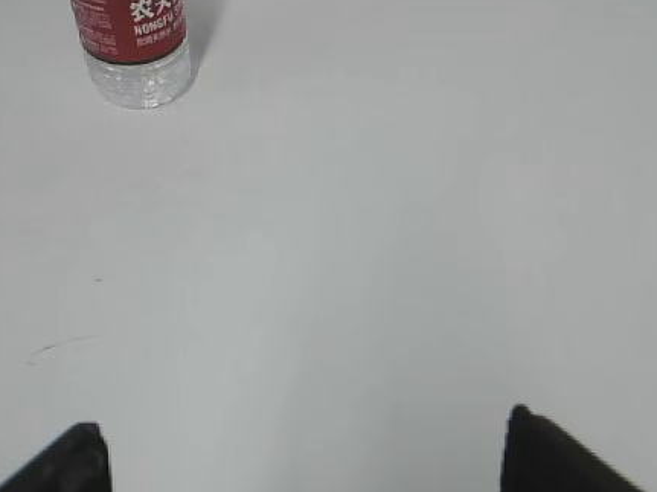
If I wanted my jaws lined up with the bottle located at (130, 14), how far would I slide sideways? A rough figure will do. left 4 in
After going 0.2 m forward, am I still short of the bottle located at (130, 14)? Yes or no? yes
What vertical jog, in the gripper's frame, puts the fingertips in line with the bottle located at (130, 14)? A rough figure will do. up 2 in
